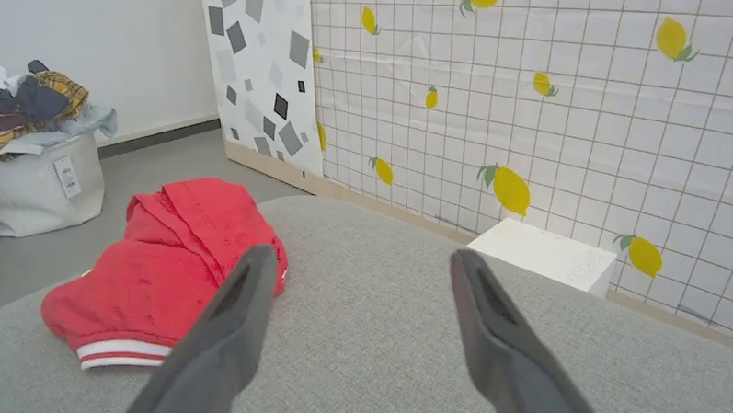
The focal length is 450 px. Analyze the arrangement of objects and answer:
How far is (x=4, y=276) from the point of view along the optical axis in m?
1.08

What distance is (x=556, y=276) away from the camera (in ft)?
2.56

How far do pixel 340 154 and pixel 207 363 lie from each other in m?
1.21

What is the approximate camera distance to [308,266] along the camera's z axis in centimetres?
40.5

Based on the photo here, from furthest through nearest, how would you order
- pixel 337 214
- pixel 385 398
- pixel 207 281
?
pixel 337 214, pixel 207 281, pixel 385 398

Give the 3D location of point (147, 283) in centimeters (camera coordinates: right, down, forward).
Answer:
(-14.7, 5.2, 29.9)

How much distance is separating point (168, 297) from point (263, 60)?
1190 millimetres

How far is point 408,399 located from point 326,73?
1048mm

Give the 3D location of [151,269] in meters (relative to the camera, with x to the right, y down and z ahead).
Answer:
(-0.148, 0.044, 0.305)

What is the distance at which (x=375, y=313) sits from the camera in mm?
342

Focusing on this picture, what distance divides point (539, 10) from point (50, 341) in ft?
2.74

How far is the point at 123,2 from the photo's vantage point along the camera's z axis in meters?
1.68

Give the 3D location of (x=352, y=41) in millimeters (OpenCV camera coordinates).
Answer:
(-33, -397, 1103)

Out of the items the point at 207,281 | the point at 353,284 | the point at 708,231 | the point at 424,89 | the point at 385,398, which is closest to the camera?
the point at 385,398

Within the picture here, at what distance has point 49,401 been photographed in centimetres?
27.0

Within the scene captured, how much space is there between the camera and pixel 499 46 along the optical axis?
864 millimetres

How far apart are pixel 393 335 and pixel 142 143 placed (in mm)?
1907

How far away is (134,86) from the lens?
1807 mm

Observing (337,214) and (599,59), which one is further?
(599,59)

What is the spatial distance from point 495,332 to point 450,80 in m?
0.93

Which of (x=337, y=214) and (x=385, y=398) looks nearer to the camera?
(x=385, y=398)

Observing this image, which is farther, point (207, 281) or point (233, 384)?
point (207, 281)

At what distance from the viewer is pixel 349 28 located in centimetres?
109.2
